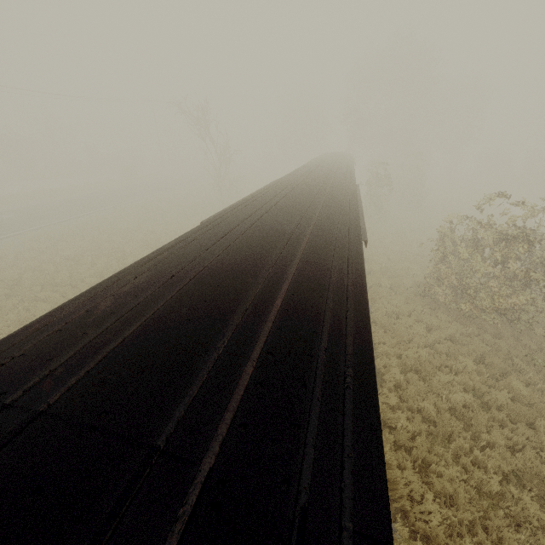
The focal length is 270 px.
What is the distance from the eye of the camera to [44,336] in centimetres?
250

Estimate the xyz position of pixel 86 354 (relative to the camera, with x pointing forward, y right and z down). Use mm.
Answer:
(2193, -1498, 661)

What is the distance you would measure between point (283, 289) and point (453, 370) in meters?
9.48

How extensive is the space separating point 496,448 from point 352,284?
23.5ft

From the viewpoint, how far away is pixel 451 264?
1216 cm

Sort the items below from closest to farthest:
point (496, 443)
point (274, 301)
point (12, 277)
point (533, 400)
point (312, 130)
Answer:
1. point (274, 301)
2. point (496, 443)
3. point (533, 400)
4. point (12, 277)
5. point (312, 130)

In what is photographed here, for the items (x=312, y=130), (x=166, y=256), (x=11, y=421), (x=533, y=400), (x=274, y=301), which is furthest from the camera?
(x=312, y=130)

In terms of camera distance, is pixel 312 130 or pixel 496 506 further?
pixel 312 130

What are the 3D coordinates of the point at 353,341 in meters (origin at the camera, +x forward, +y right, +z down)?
(2.69, 0.80, 0.68)

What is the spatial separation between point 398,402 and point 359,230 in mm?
5405

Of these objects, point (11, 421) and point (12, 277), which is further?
point (12, 277)

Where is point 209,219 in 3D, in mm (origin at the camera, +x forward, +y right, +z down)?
(6391, -1488, -1248)

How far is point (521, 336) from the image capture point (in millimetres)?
10586

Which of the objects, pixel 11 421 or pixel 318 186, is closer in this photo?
pixel 11 421

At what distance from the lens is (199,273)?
136 inches

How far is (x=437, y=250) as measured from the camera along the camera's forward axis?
12.0 metres

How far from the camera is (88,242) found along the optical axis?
62.6 feet

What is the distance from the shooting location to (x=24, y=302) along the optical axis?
1269cm
